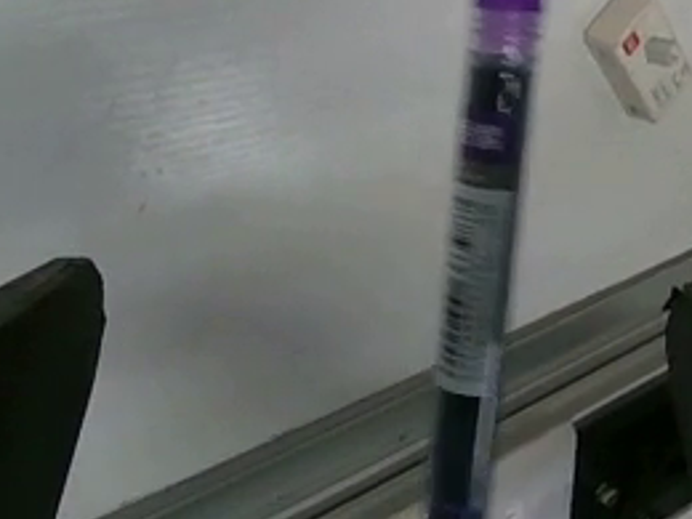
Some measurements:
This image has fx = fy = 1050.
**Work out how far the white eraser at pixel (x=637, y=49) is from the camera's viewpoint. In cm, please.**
42.7 centimeters

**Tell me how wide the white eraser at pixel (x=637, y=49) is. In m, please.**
0.035 meters

